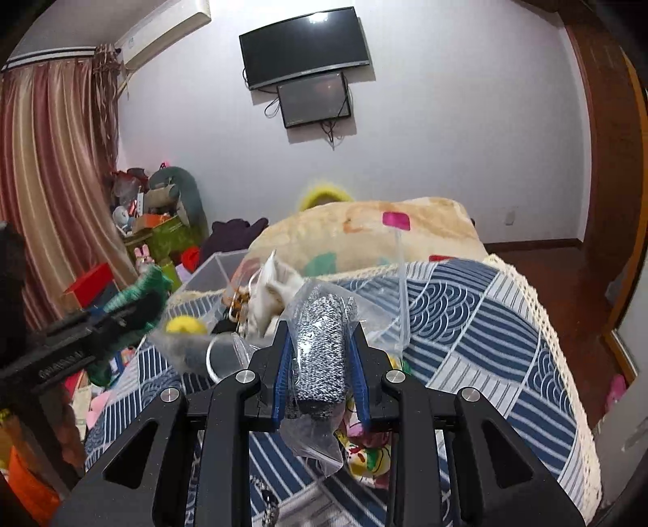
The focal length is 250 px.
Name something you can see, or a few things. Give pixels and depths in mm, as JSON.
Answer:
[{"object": "green cloth", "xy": [137, 292], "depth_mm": 143}, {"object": "yellow ball", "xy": [184, 325], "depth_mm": 230}, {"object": "box", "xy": [211, 269], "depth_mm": 326}, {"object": "grey sparkly cloth", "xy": [321, 357], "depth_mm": 106}]

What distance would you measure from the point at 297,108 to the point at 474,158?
110.2cm

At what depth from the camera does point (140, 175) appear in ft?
4.834

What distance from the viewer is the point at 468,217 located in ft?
2.279

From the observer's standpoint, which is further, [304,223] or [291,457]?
[304,223]

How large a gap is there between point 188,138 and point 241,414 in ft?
6.215

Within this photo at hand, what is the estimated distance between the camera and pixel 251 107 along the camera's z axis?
4.244ft

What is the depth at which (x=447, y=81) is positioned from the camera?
1000 mm

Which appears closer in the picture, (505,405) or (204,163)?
(505,405)

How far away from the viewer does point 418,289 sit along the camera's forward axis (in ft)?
0.881

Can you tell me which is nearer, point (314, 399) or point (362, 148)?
point (314, 399)

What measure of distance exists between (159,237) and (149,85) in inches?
51.07

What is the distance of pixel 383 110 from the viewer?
3.893 ft

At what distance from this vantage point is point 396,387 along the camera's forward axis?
0.071 m

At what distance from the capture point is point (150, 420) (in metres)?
0.051

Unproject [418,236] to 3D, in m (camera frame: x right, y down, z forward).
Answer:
(0.274, -0.088, 0.630)

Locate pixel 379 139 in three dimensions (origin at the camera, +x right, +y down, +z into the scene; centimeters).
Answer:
(36.7, -75.6, 128.2)

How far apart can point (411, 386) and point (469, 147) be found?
1.623 meters
